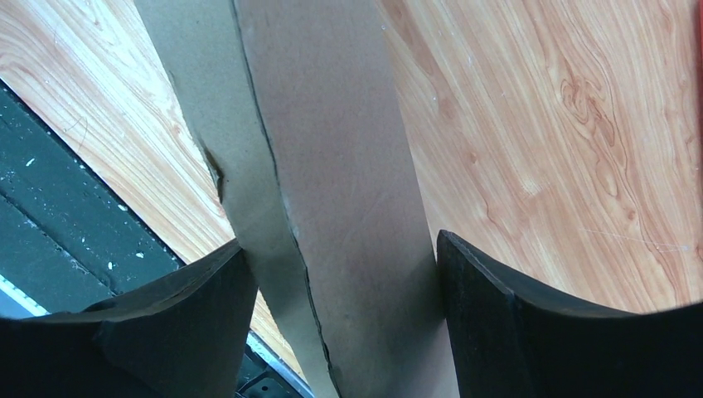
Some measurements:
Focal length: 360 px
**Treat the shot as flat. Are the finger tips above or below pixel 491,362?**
above

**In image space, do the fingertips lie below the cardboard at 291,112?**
yes

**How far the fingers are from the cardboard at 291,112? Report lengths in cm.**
6.8

